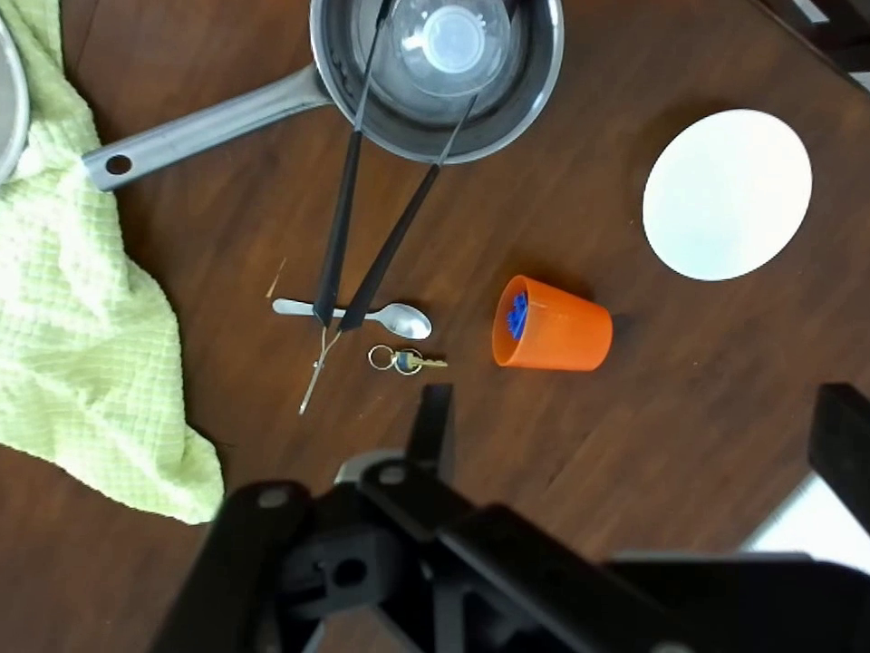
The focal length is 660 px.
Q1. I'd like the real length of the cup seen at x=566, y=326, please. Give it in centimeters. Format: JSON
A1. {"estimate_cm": 10.3}

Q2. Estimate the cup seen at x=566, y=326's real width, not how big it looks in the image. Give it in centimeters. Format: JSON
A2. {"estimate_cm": 6.7}

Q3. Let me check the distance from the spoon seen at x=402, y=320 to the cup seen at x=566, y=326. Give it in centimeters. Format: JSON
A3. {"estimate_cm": 14.2}

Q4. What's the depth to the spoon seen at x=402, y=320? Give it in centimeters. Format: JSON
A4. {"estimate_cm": 56.8}

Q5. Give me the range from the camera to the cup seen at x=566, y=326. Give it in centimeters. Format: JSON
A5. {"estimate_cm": 52.9}

